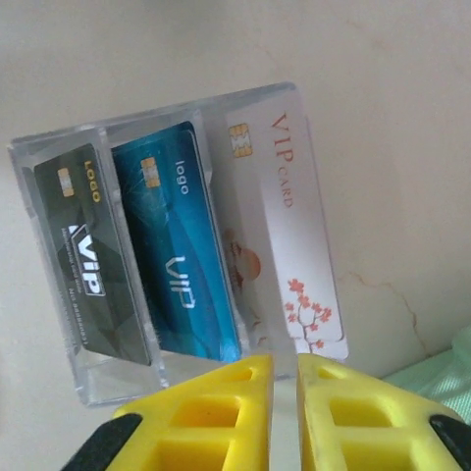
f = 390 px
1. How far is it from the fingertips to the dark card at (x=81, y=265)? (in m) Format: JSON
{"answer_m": 0.107}
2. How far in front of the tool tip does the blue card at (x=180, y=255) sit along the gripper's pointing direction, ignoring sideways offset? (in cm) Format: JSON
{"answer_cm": 5.6}
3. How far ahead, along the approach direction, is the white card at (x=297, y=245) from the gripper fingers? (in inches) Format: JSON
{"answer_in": 2.1}
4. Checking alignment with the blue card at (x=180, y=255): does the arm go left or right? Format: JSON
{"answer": "left"}
